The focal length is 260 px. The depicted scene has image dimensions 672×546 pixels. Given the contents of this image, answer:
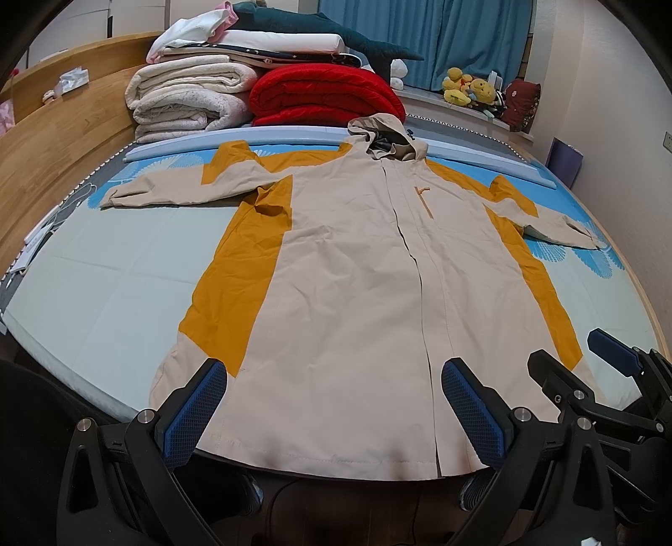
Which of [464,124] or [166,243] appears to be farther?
[464,124]

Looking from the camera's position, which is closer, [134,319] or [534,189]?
[134,319]

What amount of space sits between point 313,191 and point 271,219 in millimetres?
116

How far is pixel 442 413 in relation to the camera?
0.763 ft

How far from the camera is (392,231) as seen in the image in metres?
0.419

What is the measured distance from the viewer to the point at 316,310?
0.312 metres

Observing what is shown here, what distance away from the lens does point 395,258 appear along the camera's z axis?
372 mm

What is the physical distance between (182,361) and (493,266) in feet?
1.571

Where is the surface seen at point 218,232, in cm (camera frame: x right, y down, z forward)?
(-19.8, -9.2, 40.8)

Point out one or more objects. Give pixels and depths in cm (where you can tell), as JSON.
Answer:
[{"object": "wooden headboard", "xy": [54, 139]}, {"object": "beige hooded jacket", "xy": [356, 273], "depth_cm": 35.0}, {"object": "red blanket", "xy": [328, 96], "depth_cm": 71.5}, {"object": "bed", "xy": [105, 273]}]

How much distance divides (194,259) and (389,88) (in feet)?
2.851

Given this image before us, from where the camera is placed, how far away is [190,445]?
7.0 centimetres

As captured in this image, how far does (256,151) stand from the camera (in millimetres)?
656

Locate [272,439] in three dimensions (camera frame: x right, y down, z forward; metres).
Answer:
(-0.059, 0.145, 0.210)

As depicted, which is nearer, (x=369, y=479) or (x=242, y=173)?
(x=369, y=479)

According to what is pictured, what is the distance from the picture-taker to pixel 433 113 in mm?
1117

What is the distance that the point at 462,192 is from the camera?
0.568 m

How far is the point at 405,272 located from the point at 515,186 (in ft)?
2.393
